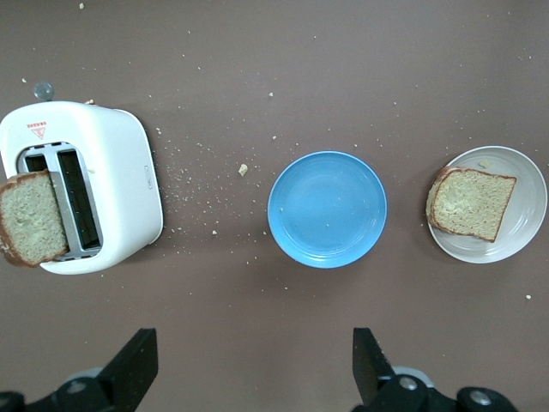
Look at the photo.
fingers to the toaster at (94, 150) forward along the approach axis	253mm.
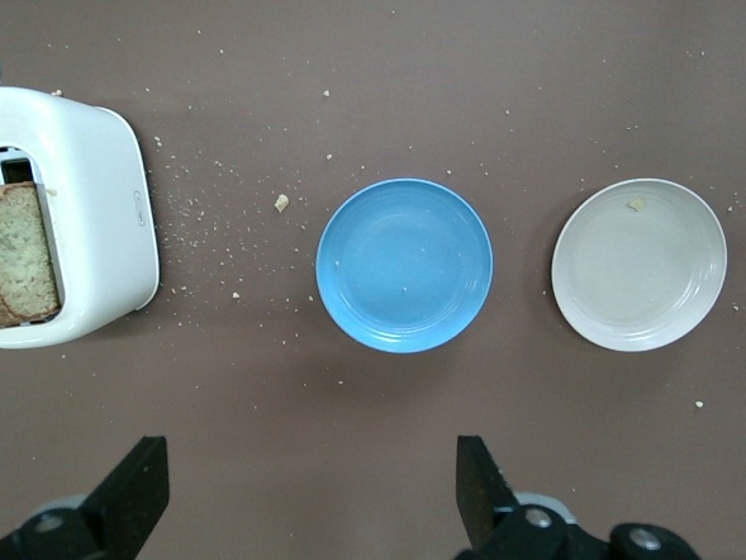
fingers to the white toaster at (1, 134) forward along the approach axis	246mm.
